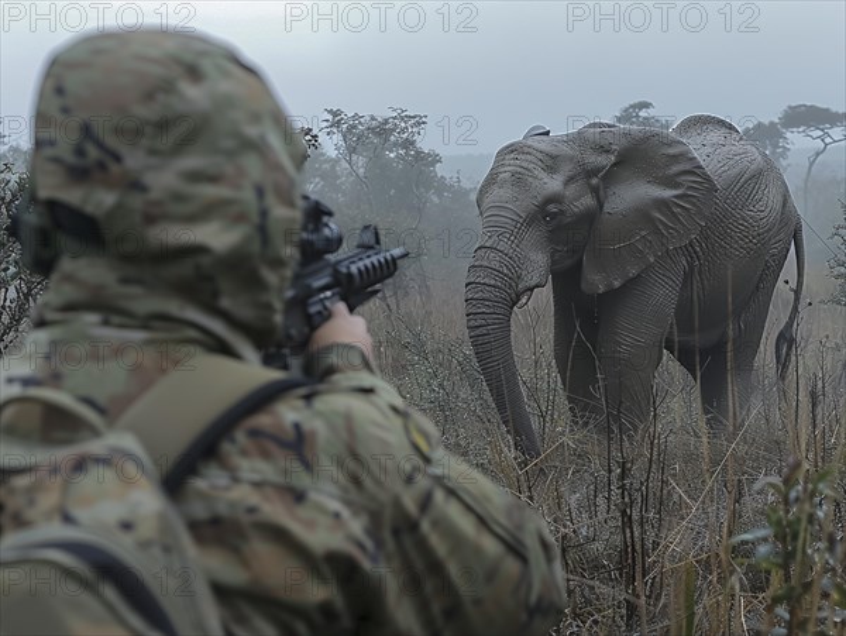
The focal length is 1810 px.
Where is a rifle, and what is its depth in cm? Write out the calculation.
Position in the image: (329, 278)
Opposite edges: (272, 365), (368, 224)
Span in the image = √((368 − 272)² + (365 − 224)²) = 171 px
Physical span ≈ 22.2 cm
Distance from the camera = focal length × physical span ÷ span in the image = 1810 × 22.2 ÷ 171 = 235.0 cm
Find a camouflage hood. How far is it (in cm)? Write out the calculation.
Position in the image: (167, 186)
Opposite edges: (107, 34), (226, 347)
Span in the image = √((226 − 107)² + (347 − 34)²) = 335 px
Physical span ≈ 38.2 cm
Distance from the camera = focal length × physical span ÷ span in the image = 1810 × 38.2 ÷ 335 = 206.4 cm
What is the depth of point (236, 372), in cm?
203.8
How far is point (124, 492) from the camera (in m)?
1.91
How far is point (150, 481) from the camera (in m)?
1.93
